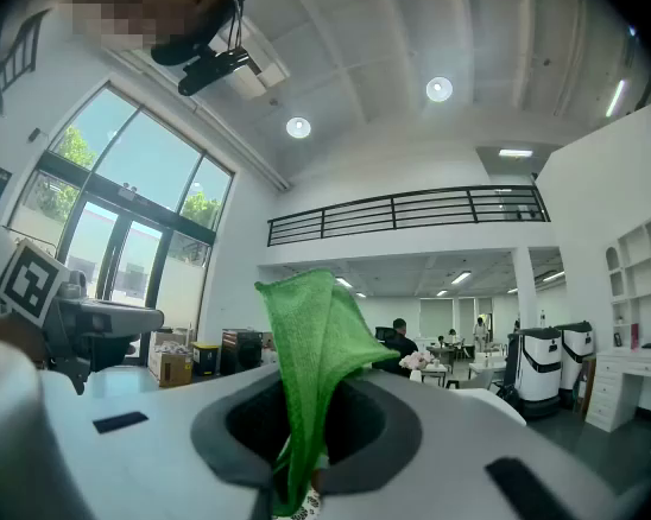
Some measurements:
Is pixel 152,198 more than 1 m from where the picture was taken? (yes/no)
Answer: yes
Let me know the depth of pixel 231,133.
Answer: 3.00 m
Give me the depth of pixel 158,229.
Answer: 2.32 m
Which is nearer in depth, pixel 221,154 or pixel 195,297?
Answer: pixel 195,297
